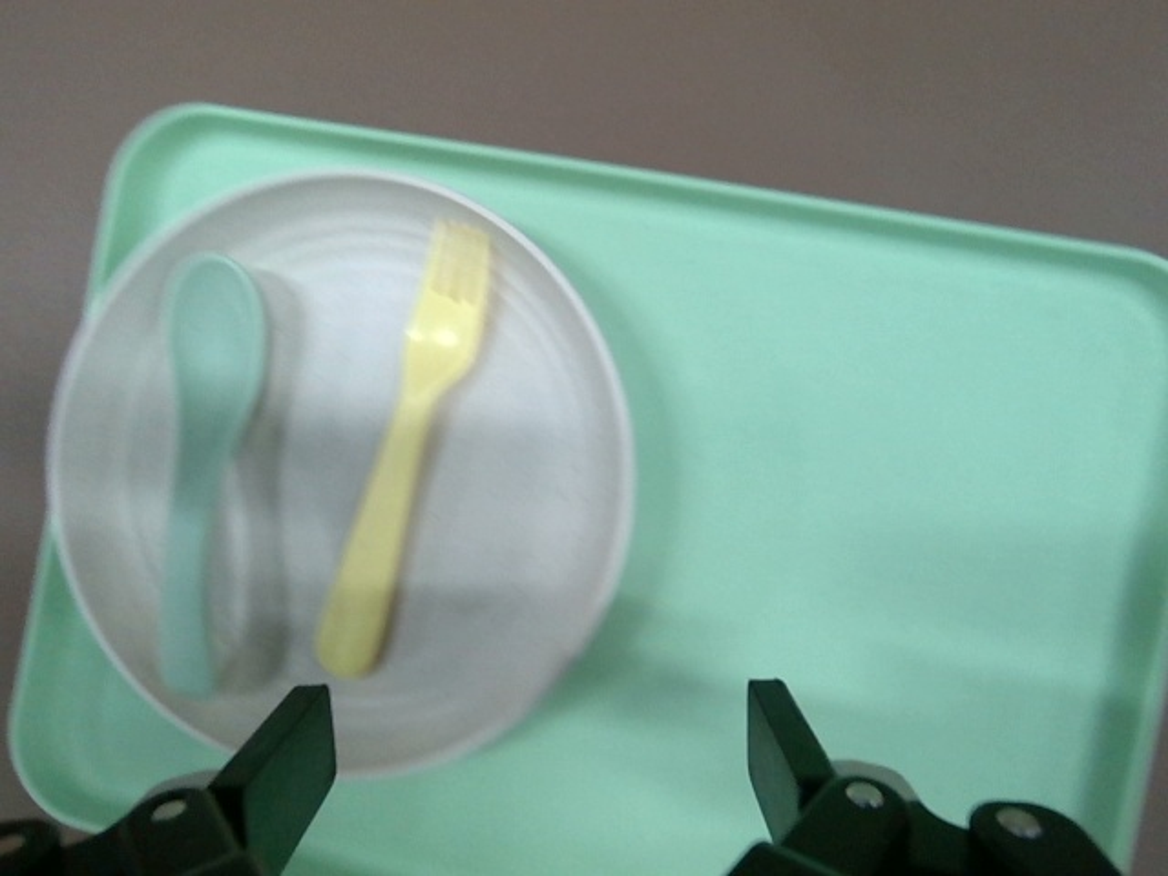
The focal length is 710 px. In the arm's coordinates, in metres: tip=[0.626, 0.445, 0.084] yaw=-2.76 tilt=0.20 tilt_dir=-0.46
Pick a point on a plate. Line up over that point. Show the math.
Plate: pixel (513, 561)
Going straight down, the gripper lands at: (585, 626)
Gap right in the image ≈ -0.024 m
Gap up in the image ≈ 0.021 m
Image right, in the arm's axes = (cos(yaw), sin(yaw)) = (cos(-2.76), sin(-2.76)) = (-0.928, -0.372)
Image up, in the arm's axes = (-sin(yaw), cos(yaw)) = (0.372, -0.928)
Move = gap right × image right + gap up × image up = -0.024 × (-0.928, -0.372) + 0.021 × (0.372, -0.928) = (0.030, -0.011) m
Goal = tip + move = (0.626, 0.445) + (0.030, -0.011) = (0.656, 0.434) m
Distance to move = √(0.030² + (-0.011)²) = 0.032 m
Lined up before moving (within 0.02 m)? 0.032 ≥ 0.02, so no
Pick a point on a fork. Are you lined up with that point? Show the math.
Fork: pixel (444, 329)
Going straight down, the gripper lands at: (585, 626)
Gap right in the image ≈ -0.043 m
Gap up in the image ≈ 0.099 m
Image right, in the arm's axes = (cos(yaw), sin(yaw)) = (cos(-2.76), sin(-2.76)) = (-0.928, -0.372)
Image up, in the arm's axes = (-sin(yaw), cos(yaw)) = (0.372, -0.928)
Move = gap right × image right + gap up × image up = -0.043 × (-0.928, -0.372) + 0.099 × (0.372, -0.928) = (0.077, -0.076) m
Goal = tip + move = (0.626, 0.445) + (0.077, -0.076) = (0.703, 0.369) m
Distance to move = √(0.077² + (-0.076)²) = 0.108 m
Lined up (within 0.02 m)? 0.108 ≥ 0.02, so no
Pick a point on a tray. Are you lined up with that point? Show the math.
Tray: pixel (902, 415)
Going straight down, the gripper lands at: (585, 626)
Gap right in the image ≈ 0.105 m
Gap up in the image ≈ 0.069 m
Image right, in the arm's axes = (cos(yaw), sin(yaw)) = (cos(-2.76), sin(-2.76)) = (-0.928, -0.372)
Image up, in the arm's axes = (-sin(yaw), cos(yaw)) = (0.372, -0.928)
Move = gap right × image right + gap up × image up = 0.105 × (-0.928, -0.372) + 0.069 × (0.372, -0.928) = (-0.072, -0.103) m
Goal = tip + move = (0.626, 0.445) + (-0.072, -0.103) = (0.554, 0.342) m
Distance to move = √((-0.072)² + (-0.103)²) = 0.126 m
Lined up (within 0.02 m)? 0.126 ≥ 0.02, so no
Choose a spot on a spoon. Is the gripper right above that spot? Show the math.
Spoon: pixel (216, 327)
Going straight down, the gripper lands at: (585, 626)
Gap right in the image ≈ -0.121 m
Gap up in the image ≈ 0.101 m
Image right, in the arm's axes = (cos(yaw), sin(yaw)) = (cos(-2.76), sin(-2.76)) = (-0.928, -0.372)
Image up, in the arm's axes = (-sin(yaw), cos(yaw)) = (0.372, -0.928)
Move = gap right × image right + gap up × image up = -0.121 × (-0.928, -0.372) + 0.101 × (0.372, -0.928) = (0.150, -0.049) m
Goal = tip + move = (0.626, 0.445) + (0.150, -0.049) = (0.776, 0.396) m
Distance to move = √(0.150² + (-0.049)²) = 0.158 m
Lined up (within 0.02 m)? 0.158 ≥ 0.02, so no
